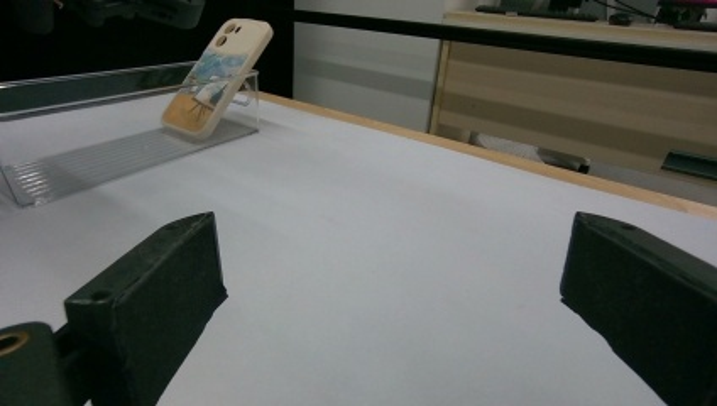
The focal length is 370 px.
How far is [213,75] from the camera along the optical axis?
1.426 ft

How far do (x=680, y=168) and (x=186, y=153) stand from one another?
1457 mm

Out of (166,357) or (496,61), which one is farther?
(496,61)

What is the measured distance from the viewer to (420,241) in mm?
281

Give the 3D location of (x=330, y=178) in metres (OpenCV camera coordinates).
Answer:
(-0.027, -0.024, 0.365)

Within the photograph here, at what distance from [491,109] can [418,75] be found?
0.32 meters

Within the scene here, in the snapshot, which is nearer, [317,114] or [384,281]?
[384,281]

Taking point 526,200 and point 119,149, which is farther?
point 119,149

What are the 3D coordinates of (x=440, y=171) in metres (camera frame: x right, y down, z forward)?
(0.088, -0.033, 0.391)

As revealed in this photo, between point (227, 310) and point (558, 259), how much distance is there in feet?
0.76

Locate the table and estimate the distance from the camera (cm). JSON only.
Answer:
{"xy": [381, 254], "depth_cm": 26.3}

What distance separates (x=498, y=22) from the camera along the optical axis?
129.0 cm

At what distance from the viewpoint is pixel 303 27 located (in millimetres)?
1707

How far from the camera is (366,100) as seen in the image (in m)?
1.66

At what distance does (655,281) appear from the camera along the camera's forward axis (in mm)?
73

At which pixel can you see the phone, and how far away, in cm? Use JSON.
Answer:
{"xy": [218, 76], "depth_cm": 43.0}

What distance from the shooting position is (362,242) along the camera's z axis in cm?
27.4

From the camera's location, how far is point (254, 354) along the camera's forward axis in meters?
0.19

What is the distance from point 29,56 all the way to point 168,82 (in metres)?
0.84

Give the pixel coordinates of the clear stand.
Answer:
(109, 159)
